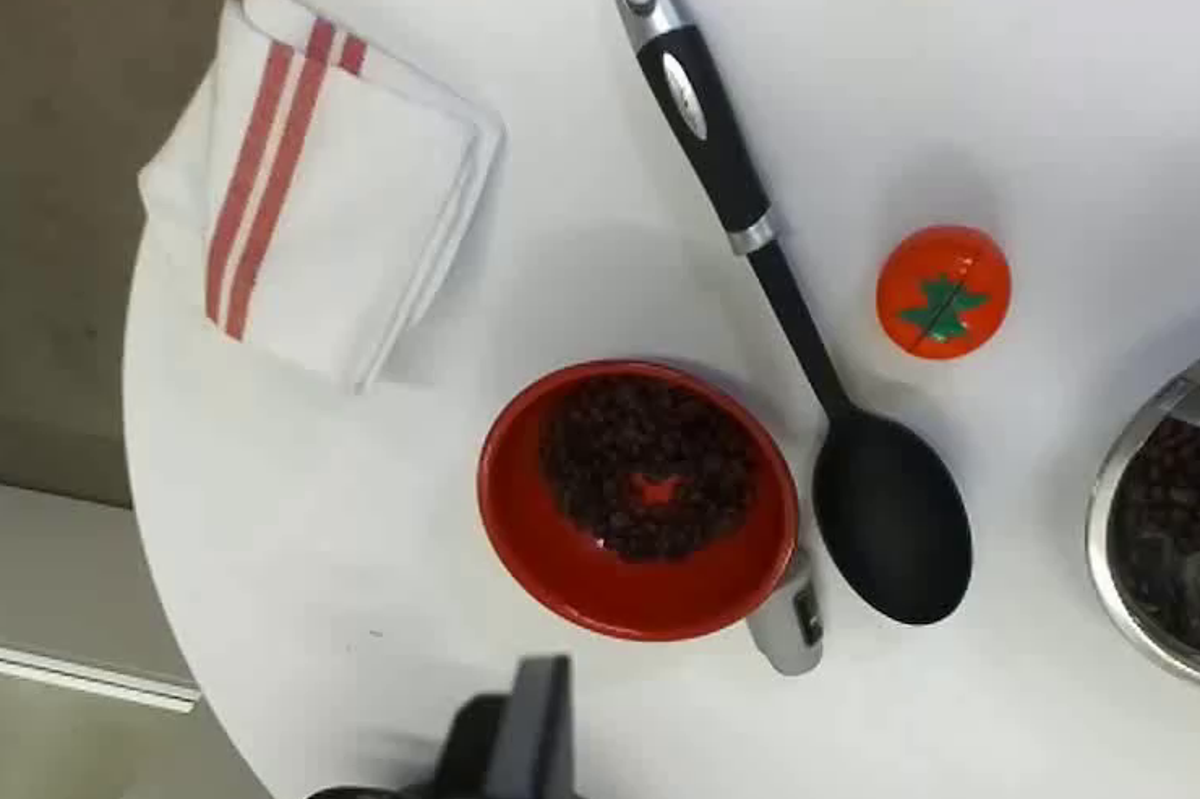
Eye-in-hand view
Which of the toy tomato at column 946, row 282 or the red bowl at column 642, row 602 would a compact lightbox more easily hold for photographing? -> the toy tomato
Swinging the camera to the right, is the toy tomato at column 946, row 282 lost from view earlier or later than the middle of the current shot? -> later
Is the toy tomato at column 946, row 282 closer to the image's right edge than to its left edge? -> yes
